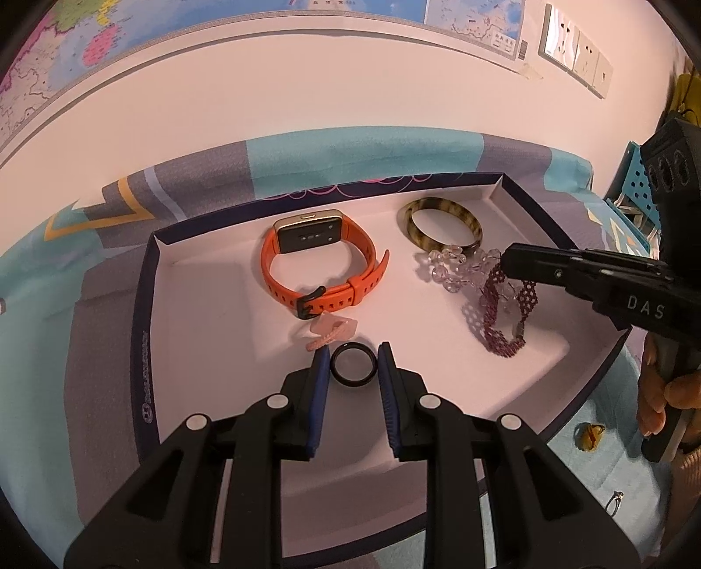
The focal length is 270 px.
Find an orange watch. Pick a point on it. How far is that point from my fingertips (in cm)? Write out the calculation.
Where the fingertips would meet: at (351, 353), depth ≈ 13.1 cm
Orange watch: at (302, 232), depth ≈ 15.9 cm
Ahead = object depth - fingertip depth = 15.9 - 13.1 = 2.8 cm
Right of the fingertips ≈ -2.9 cm
Down from the fingertips ≈ -6.6 cm
Distance = √(ahead² + right² + down²) = √(2.8² + (-2.9)² + (-6.6)²) = 7.7 cm
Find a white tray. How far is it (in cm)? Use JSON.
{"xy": [224, 344], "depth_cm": 12.9}
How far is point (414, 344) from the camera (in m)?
0.14
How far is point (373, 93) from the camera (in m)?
0.20
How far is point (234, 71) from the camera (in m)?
0.15
